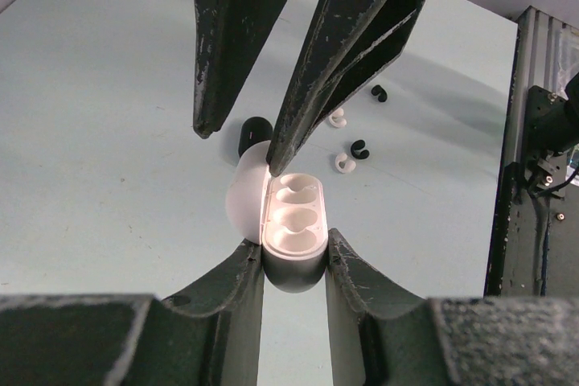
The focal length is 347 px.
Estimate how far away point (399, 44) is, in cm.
14.2
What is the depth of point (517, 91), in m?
0.58
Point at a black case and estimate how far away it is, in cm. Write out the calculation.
Position in the image: (254, 130)
Endpoints: (240, 140), (269, 123)
Size in pixels = √((269 - 240)² + (140 - 123)²) = 34 px
True size ≈ 4.3 cm
Distance from the camera = focal length · true size / size in pixels = 347 · 4.3 / 34 = 43.9 cm
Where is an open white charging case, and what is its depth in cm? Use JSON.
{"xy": [294, 221], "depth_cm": 12.4}
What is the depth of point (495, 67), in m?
0.59
